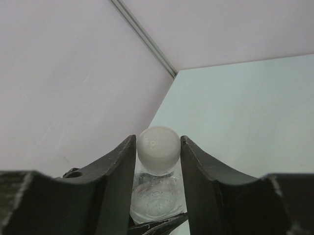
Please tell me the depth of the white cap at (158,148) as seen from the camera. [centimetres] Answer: I'd say 13.7 cm.
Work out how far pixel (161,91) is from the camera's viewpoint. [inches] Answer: 38.1 in or so.
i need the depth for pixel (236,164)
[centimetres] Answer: I'd estimate 53.5 cm.
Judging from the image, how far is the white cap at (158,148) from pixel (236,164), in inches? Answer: Roughly 18.4 in in a straight line.
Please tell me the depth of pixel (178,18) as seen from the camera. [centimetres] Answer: That's 70.2 cm.
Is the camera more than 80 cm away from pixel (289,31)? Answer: no
